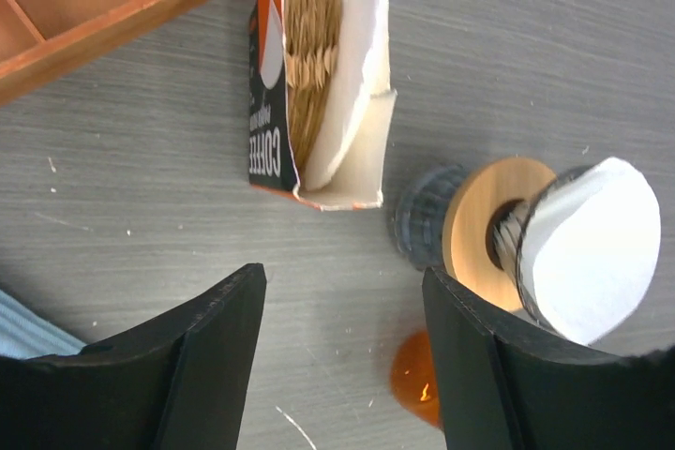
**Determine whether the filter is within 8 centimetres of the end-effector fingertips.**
No.

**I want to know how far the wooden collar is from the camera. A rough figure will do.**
30 centimetres.

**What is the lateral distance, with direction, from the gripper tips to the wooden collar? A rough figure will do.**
Right 10 centimetres.

